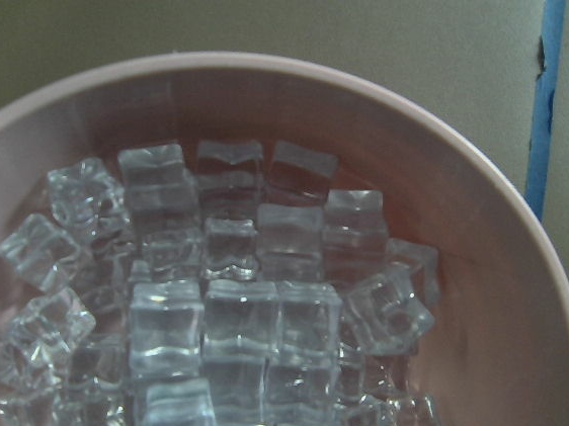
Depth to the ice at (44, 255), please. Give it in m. It's 0.153 meters away.
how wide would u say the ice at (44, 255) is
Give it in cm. Somewhere near 2.3 centimeters.
